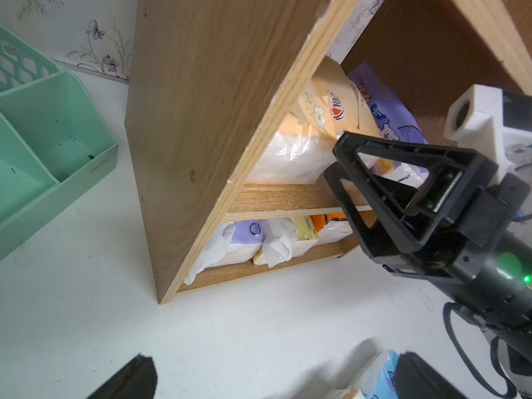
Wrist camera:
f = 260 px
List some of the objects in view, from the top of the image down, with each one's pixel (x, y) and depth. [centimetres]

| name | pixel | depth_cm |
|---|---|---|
| purple tissue pack | [394, 121] | 29.8 |
| wooden shelf | [253, 201] | 19.1 |
| purple tissue pack | [247, 232] | 29.6 |
| wooden shelf | [215, 276] | 31.3 |

